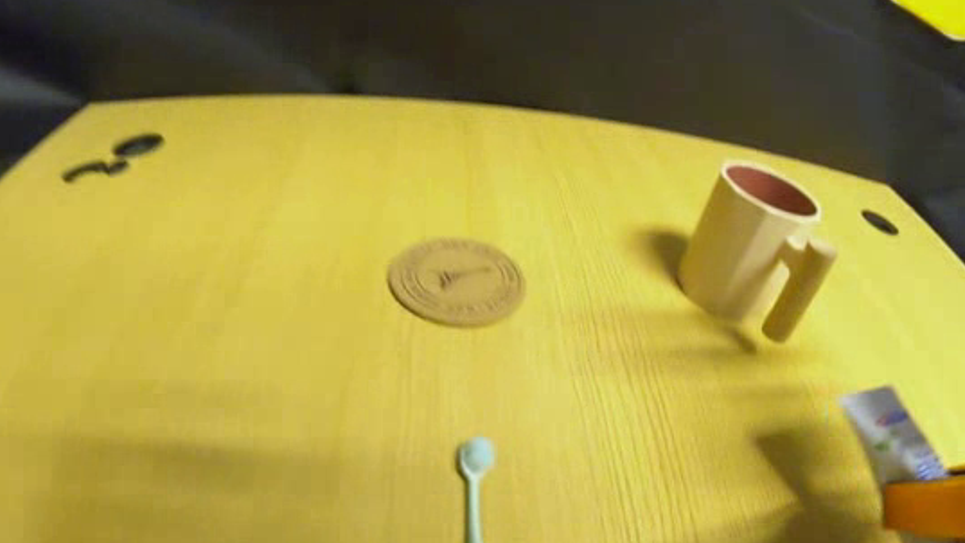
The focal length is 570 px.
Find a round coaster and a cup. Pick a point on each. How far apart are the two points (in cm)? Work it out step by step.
Round coaster: at (453, 279), depth: about 36.9 cm
Cup: at (757, 240), depth: about 31.4 cm
Gap in the image plane: about 19.3 cm
Depth gap = 36.9 - 31.4 = 5.5 cm
Distance = sqrt(gap in the image plane^2 + depth gap^2) = sqrt(19.3^2 + 5.5^2) = 20.1 cm
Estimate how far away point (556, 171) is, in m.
0.490
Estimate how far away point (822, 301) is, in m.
0.381
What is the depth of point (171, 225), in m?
0.394
